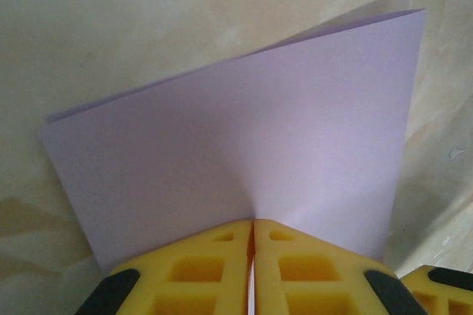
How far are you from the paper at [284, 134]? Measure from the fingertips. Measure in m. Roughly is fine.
About 0.03m.
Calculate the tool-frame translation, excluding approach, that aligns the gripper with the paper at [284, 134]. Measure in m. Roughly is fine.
Right 0.01m, up 0.03m.
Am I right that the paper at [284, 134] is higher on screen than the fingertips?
Yes.
